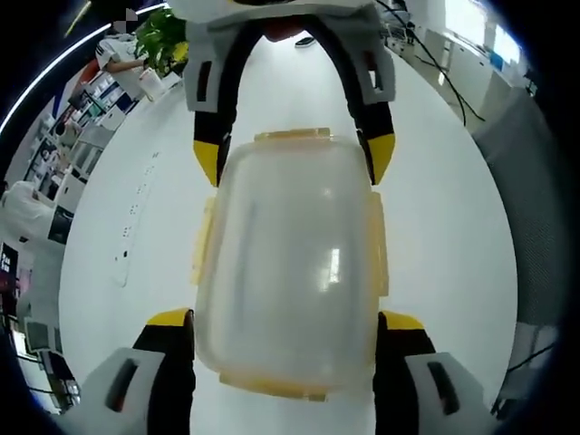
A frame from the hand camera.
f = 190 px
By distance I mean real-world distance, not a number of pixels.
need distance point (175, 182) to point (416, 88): It comes to 49.1 cm.
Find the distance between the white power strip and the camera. It's about 25.6 cm away.
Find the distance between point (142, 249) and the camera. 22.5 cm.
